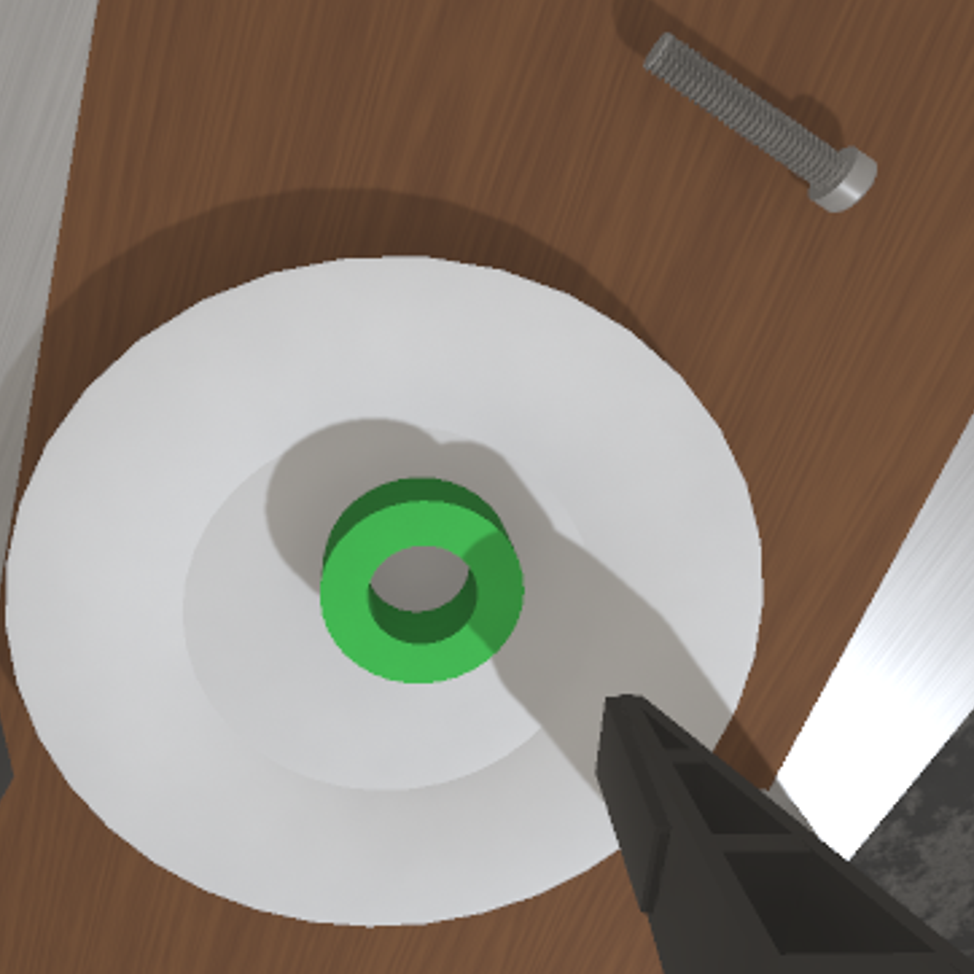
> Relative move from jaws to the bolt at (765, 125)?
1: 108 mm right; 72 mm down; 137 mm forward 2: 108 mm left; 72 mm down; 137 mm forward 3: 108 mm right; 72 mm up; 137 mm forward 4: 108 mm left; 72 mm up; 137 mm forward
3
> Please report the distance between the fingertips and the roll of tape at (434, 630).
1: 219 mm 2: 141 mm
2
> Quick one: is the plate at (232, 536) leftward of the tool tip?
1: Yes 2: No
1
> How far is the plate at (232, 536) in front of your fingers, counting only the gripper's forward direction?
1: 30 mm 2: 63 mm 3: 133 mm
3
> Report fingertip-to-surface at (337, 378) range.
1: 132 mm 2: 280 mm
1
